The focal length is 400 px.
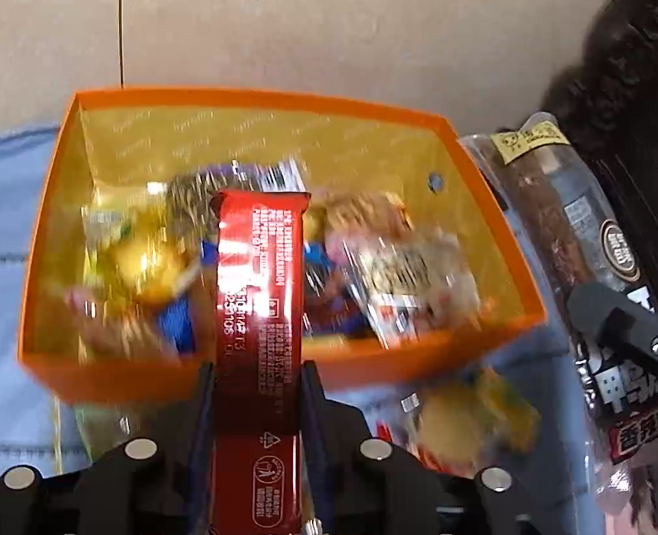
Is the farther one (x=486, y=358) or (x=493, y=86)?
(x=493, y=86)

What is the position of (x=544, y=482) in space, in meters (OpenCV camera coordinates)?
(0.221, 0.202, 0.309)

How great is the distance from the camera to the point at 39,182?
0.302 meters

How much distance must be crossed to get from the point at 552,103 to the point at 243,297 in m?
0.532

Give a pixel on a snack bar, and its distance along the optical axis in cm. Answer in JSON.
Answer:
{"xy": [258, 342], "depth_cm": 10.6}

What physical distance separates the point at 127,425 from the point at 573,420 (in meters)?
0.429

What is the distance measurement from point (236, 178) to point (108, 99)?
0.434 ft

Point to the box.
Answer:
(188, 371)

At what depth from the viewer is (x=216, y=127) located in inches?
12.08

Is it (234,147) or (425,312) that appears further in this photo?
(234,147)

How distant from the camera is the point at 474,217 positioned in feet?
1.114

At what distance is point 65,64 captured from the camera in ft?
0.890

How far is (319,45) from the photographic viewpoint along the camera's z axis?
13.25 inches

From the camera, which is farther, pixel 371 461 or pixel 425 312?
pixel 425 312

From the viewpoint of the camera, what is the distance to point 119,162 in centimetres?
30.4

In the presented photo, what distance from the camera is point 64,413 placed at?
21.9 centimetres

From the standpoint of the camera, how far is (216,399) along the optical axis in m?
0.103

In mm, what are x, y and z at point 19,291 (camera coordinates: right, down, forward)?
(-243, 18, 248)

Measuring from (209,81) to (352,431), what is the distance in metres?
0.353
